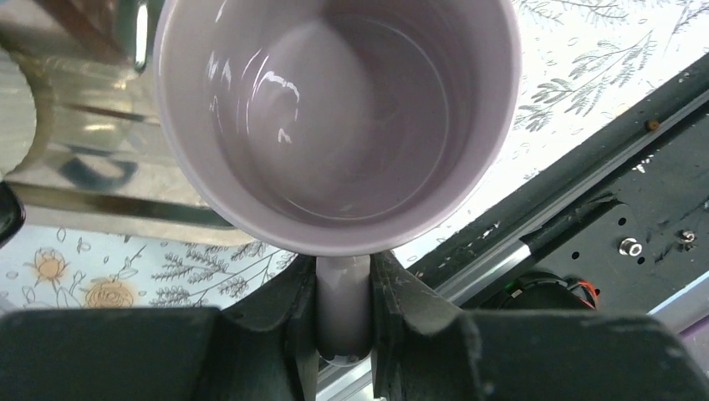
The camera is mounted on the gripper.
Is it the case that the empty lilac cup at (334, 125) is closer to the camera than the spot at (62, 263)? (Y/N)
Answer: Y
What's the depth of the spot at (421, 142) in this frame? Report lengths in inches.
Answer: 5.1 inches
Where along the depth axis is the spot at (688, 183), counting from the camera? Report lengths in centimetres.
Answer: 26.0 centimetres
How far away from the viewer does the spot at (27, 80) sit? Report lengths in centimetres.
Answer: 18.4 centimetres
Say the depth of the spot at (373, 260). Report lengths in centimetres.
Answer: 11.1 centimetres
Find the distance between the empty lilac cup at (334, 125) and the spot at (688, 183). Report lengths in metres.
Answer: 0.282 metres
